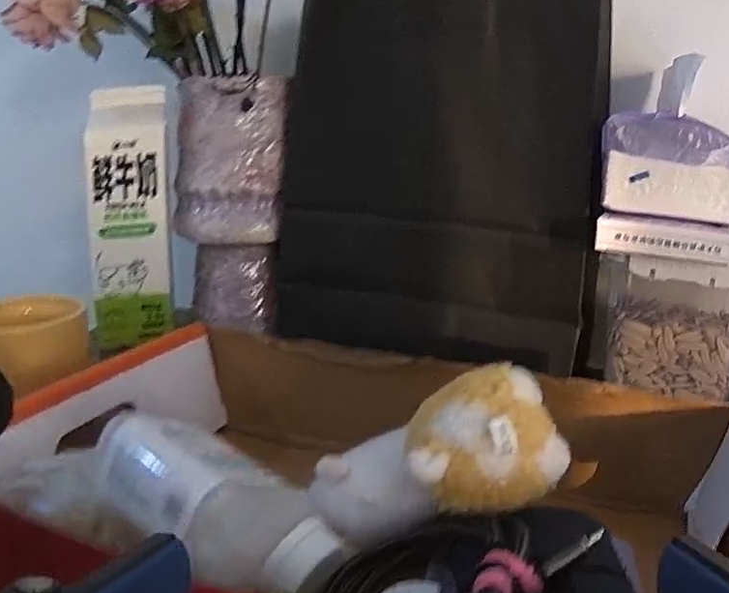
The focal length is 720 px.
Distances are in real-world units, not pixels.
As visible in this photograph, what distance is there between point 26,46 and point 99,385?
71.5 centimetres

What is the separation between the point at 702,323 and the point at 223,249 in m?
0.41

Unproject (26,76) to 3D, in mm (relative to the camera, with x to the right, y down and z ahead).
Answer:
(-462, -306, 874)

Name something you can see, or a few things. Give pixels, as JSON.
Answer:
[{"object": "coiled black cable", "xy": [424, 579]}]

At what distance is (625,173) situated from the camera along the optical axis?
0.46m

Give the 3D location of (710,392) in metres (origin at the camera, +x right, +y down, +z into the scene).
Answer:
(0.251, 0.066, 0.478)

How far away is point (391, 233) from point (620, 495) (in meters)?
0.28

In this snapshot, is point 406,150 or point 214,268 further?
point 214,268

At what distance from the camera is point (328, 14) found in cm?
56.5

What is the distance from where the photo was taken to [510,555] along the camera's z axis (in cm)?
24.3

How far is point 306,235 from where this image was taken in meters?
0.60

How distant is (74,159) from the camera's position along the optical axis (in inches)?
33.75

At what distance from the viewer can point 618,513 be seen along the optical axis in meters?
0.36

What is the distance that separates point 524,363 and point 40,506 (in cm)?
37.8

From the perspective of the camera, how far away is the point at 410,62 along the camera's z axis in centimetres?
54.5

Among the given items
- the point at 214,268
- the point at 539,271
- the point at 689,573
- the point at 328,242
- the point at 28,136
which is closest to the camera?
the point at 689,573

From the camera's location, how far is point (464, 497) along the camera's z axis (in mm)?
250

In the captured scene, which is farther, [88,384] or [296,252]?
[296,252]
